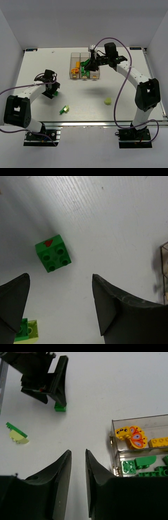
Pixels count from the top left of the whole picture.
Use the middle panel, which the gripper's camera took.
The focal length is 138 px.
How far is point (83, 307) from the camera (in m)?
0.259
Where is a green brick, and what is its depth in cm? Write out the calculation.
Position in the image: (53, 257)
Opposite edges: (46, 240), (59, 268)
Size in the image = √((59 − 46)² + (268 − 240)²) = 31 px
Actual size ≈ 3.5 cm
Depth = focal length × actual size / size in the image = 138 × 3.5 / 31 = 15.6 cm
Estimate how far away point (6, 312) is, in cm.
9.2
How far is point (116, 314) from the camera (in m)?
0.076
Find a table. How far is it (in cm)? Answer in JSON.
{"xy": [113, 218], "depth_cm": 16.7}
